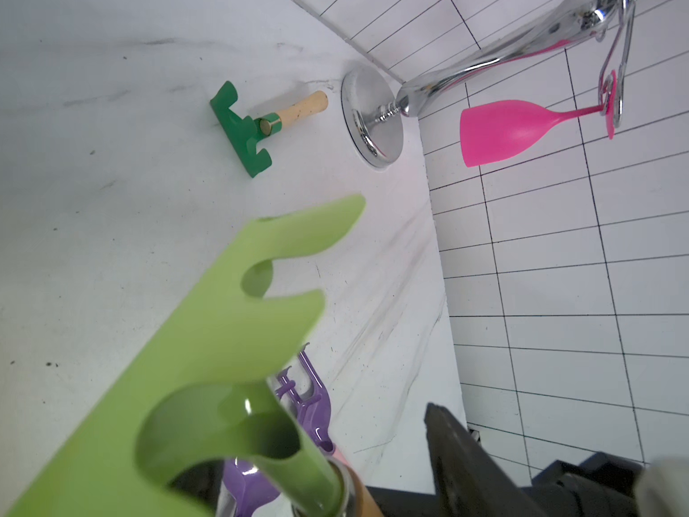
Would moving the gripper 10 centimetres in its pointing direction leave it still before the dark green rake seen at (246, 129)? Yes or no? Yes.
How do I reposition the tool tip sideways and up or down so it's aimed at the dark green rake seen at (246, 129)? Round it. 6 centimetres left and 6 centimetres up.
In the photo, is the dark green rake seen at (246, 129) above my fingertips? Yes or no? Yes.
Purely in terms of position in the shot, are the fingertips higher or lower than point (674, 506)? Higher.
